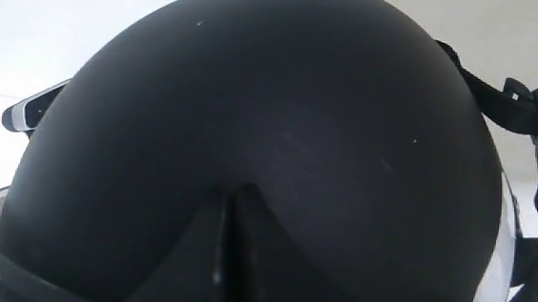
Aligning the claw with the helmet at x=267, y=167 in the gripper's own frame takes 0.9 cm right and 1.9 cm up.
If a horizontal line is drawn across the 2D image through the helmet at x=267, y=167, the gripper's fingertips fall below it.
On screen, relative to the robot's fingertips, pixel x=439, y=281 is lower.
